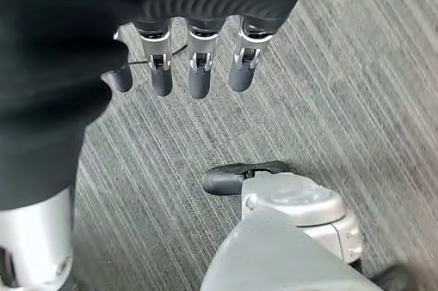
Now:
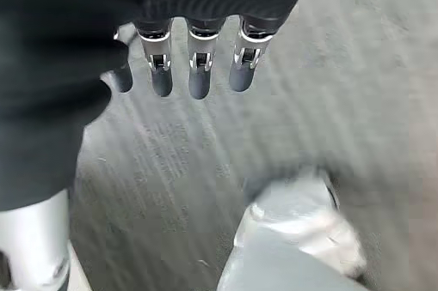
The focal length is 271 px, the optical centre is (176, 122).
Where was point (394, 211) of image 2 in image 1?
hidden
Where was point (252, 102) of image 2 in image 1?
[192, 145]
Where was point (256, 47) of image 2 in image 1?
on the gripper
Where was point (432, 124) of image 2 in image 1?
[356, 155]
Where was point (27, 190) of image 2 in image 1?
on the gripper
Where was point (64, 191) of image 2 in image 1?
on the gripper
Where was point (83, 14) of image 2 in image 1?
on the gripper
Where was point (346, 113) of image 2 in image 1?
[275, 150]
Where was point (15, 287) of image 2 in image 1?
on the gripper
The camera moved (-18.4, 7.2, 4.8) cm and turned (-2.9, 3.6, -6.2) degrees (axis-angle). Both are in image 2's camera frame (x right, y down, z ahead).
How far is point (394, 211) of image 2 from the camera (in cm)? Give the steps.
Same point in image 1: hidden, so can't triangulate
Estimated depth ≈ 60.3 cm
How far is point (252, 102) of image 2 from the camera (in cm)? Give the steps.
Same point in image 1: (192, 145)
Lens distortion: small
With the camera's turn undone = (192, 145) rotated by (2.9, -3.6, 6.2) degrees = (173, 132)
Parallax in x = 173 - 252 = -79 px
Pixels from centre = 173 - 176 = -3 px
Depth = (focal length · move right - pixels from centre · move ahead) / parallax = (271 · (-18.4) - (-3) · 4.8) / (-79) = (-4986.4 - (-14.4)) / (-79) = -4972 / (-79) = 62.9 cm
